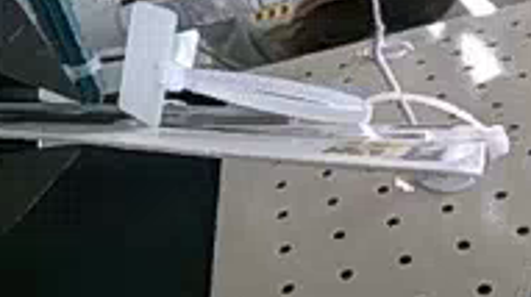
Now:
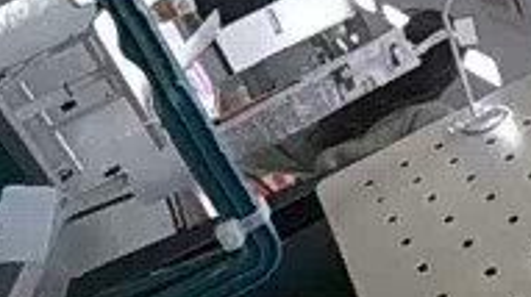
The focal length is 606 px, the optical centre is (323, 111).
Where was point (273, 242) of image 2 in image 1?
[97, 93]
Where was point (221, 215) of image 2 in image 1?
[58, 58]
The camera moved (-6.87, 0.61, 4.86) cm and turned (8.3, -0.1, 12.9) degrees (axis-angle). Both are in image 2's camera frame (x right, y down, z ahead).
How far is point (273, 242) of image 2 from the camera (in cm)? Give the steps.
In image 1: (97, 93)
Lens distortion: small
Without the rotation = (97, 93) rotated by (-8.3, 0.1, -12.9) degrees = (107, 232)
Parallax in x = 107 - 273 = -166 px
Pixels from centre = 107 - 323 = -216 px
Depth = (focal length * move right - pixels from centre * move ahead) / parallax = (606 * (-6.87) - (-216) * 4.86) / (-166) = (-4163.22 - (-1049.76)) / (-166) = -3113.46 / (-166) = 18.8 cm
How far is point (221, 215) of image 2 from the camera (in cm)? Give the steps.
In image 1: (58, 58)
Lens distortion: small
Without the rotation = (58, 58) rotated by (-8.3, 0.1, -12.9) degrees = (63, 206)
Parallax in x = 63 - 221 = -158 px
Pixels from centre = 63 - 323 = -260 px
Depth = (focal length * move right - pixels from centre * move ahead) / parallax = (606 * (-6.87) - (-260) * 4.86) / (-158) = (-4163.22 - (-1263.6)) / (-158) = -2899.62 / (-158) = 18.4 cm
